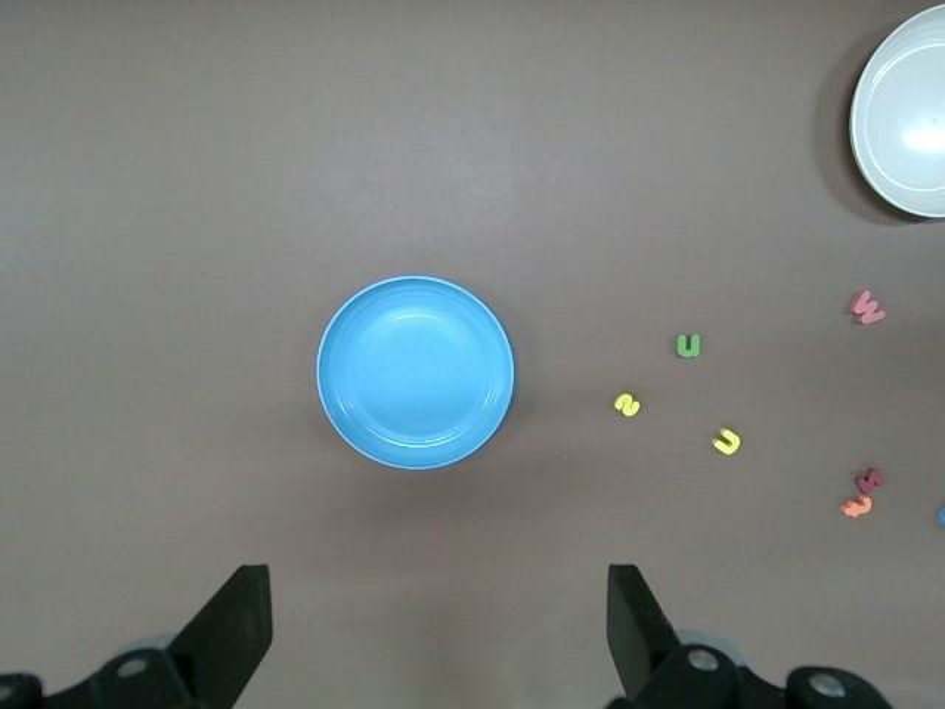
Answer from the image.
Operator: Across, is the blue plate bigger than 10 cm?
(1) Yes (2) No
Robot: 1
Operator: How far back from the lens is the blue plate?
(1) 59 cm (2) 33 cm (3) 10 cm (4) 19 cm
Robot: 1
